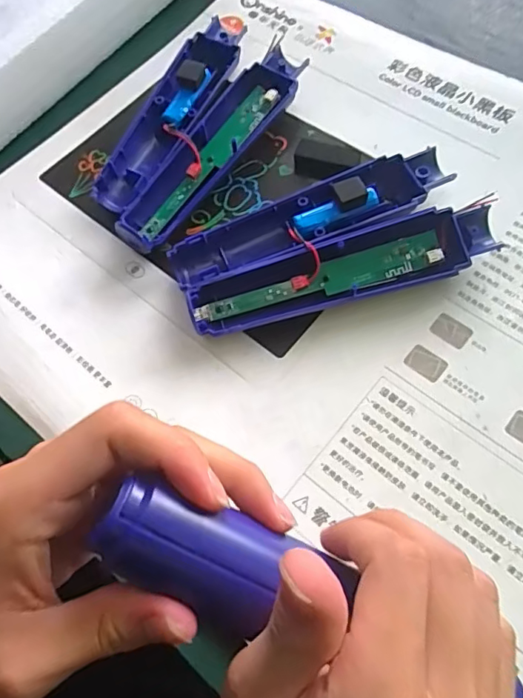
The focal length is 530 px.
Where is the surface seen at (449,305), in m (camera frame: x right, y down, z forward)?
(0.106, -0.024, 0.299)

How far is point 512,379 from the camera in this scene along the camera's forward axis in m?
0.278

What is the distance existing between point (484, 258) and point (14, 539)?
0.275 metres

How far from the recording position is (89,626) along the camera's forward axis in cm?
16.1

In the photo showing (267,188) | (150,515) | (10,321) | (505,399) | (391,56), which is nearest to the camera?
(150,515)

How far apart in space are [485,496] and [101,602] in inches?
7.15

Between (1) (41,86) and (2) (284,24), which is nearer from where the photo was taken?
(1) (41,86)

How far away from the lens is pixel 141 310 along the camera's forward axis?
0.311 meters

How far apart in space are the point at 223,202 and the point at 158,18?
19.9cm

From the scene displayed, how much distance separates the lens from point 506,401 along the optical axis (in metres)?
0.273

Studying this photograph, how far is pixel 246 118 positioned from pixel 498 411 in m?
0.239

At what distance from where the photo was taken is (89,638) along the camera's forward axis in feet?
0.526

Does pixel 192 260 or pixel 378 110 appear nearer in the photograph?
pixel 192 260

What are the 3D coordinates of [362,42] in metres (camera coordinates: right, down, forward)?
(0.075, -0.228, 0.394)

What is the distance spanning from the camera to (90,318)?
31.0 centimetres

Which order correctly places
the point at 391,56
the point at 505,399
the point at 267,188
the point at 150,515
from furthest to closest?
1. the point at 391,56
2. the point at 267,188
3. the point at 505,399
4. the point at 150,515

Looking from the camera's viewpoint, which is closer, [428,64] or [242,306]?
[242,306]

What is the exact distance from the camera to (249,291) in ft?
0.979

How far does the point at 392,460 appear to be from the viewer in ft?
0.869

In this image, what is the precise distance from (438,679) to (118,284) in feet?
0.838

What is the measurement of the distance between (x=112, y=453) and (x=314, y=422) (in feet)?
0.445

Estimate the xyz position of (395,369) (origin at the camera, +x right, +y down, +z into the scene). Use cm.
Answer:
(7.2, 1.1, 28.5)

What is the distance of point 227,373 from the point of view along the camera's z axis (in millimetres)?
290
